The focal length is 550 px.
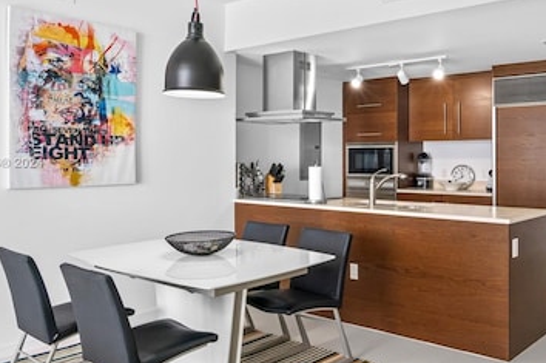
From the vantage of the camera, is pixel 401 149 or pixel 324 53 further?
pixel 401 149

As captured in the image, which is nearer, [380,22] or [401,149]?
[380,22]

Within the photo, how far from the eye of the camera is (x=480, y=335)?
3.51 m

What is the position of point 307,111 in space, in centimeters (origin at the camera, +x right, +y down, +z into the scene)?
(32, -62, 485)

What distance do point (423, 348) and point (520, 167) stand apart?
2.60 meters

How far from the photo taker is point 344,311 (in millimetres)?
4334

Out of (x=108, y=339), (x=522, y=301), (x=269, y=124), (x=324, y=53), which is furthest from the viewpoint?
(x=269, y=124)

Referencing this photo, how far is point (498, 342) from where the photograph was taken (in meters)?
3.42

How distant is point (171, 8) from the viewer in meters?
4.65

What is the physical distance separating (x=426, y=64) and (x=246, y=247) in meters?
3.08

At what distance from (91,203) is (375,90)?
3860 millimetres

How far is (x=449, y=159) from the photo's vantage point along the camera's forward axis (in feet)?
22.1

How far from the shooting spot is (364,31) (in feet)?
13.5

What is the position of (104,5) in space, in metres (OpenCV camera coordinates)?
(-1.25, -1.32, 4.25)

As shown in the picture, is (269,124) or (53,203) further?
(269,124)

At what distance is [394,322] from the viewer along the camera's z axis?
399cm

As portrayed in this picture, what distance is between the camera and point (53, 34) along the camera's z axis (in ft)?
13.0

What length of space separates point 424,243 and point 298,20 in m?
2.01

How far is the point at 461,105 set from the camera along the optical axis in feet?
20.0

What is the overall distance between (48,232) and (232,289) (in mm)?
1996

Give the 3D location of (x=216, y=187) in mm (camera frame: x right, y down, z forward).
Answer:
(-492, 51, 5060)

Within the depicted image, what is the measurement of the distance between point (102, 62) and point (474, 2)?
2686 millimetres

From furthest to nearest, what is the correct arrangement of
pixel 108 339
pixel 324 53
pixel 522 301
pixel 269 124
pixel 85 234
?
pixel 269 124 → pixel 324 53 → pixel 85 234 → pixel 522 301 → pixel 108 339
